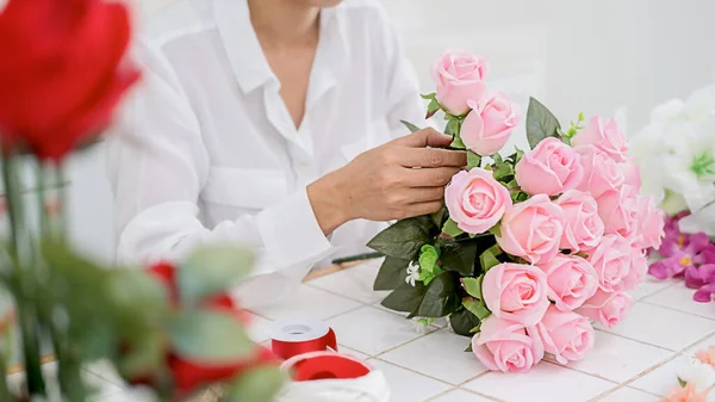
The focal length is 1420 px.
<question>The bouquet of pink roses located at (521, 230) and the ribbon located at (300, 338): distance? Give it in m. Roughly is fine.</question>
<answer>0.2m.</answer>
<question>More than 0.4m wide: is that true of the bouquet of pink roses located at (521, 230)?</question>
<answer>No.</answer>
